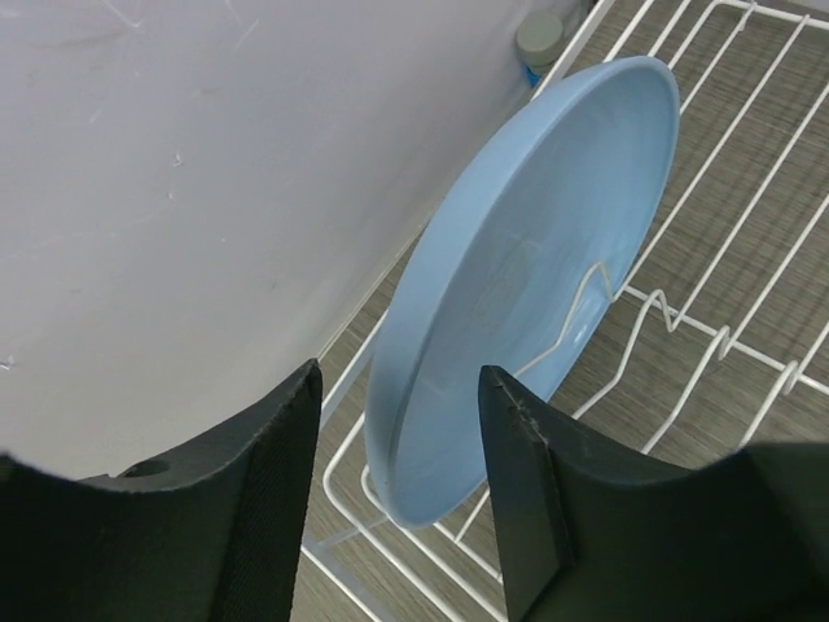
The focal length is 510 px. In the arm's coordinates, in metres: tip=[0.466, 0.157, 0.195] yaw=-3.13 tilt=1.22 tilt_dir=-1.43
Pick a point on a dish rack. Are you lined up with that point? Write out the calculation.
Dish rack: pixel (706, 362)
Where the gripper would land if lowered vertically: (404, 376)
Error right in the picture ≈ 0.115 m
Error up in the picture ≈ 0.032 m
Picture right, in the arm's axes = (cos(yaw), sin(yaw)) = (cos(-3.13), sin(-3.13)) = (-1.000, -0.012)
Picture up, in the arm's axes = (-sin(yaw), cos(yaw)) = (0.012, -1.000)
Move = error right × picture right + error up × picture up = 0.115 × (-1.000, -0.012) + 0.032 × (0.012, -1.000) = (-0.115, -0.033) m
New position = tip + move = (0.466, 0.157) + (-0.115, -0.033) = (0.351, 0.124) m
Length of the move = √((-0.115)² + (-0.033)²) = 0.120 m
Lined up (within 0.02 m)? 0.120 ≥ 0.02, so no
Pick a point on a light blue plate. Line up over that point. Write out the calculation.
Light blue plate: pixel (560, 195)
Where the gripper would land if lowered vertically: (404, 376)
Error right in the picture ≈ 0.049 m
Error up in the picture ≈ 0.077 m
Picture right, in the arm's axes = (cos(yaw), sin(yaw)) = (cos(-3.13), sin(-3.13)) = (-1.000, -0.012)
Picture up, in the arm's axes = (-sin(yaw), cos(yaw)) = (0.012, -1.000)
Move = error right × picture right + error up × picture up = 0.049 × (-1.000, -0.012) + 0.077 × (0.012, -1.000) = (-0.048, -0.078) m
New position = tip + move = (0.466, 0.157) + (-0.048, -0.078) = (0.418, 0.079) m
Length of the move = √((-0.048)² + (-0.078)²) = 0.092 m
Lined up before the move (within 0.02 m)? 0.092 ≥ 0.02, so no
